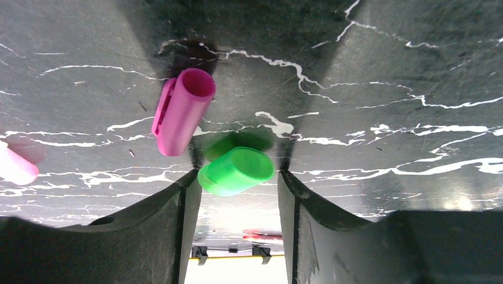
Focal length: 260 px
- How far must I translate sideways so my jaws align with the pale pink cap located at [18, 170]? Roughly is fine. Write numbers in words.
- eleven centimetres left
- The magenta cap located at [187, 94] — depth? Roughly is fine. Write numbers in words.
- seven centimetres
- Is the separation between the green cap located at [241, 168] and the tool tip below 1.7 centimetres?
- no
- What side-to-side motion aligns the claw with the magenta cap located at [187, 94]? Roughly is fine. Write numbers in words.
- one centimetre left
